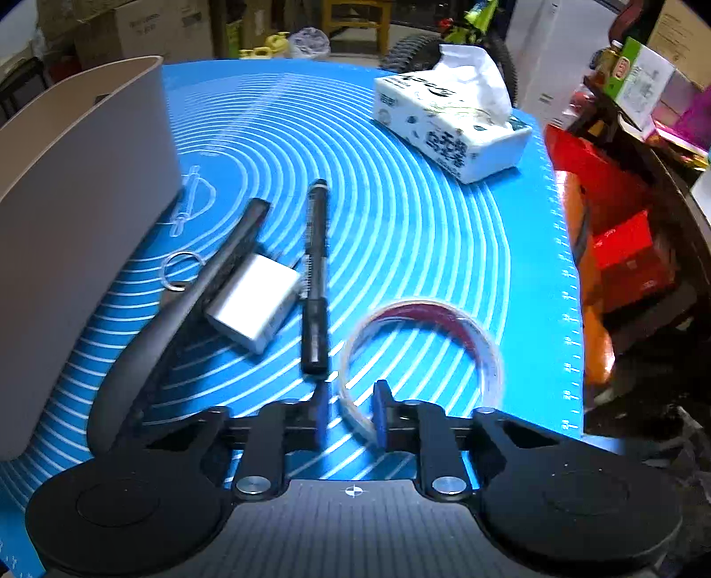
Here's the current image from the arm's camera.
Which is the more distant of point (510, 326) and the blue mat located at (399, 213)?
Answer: the blue mat located at (399, 213)
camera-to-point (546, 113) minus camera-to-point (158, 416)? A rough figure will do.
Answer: approximately 81 centimeters
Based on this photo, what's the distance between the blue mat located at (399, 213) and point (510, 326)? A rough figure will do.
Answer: approximately 11 centimeters
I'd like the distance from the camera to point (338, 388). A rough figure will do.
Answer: approximately 17 centimeters
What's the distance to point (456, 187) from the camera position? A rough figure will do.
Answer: approximately 26 centimeters
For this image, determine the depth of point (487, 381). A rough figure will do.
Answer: approximately 17 centimeters
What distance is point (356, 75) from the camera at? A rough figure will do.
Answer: approximately 37 centimeters
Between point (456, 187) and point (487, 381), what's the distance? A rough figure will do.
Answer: approximately 17 centimeters
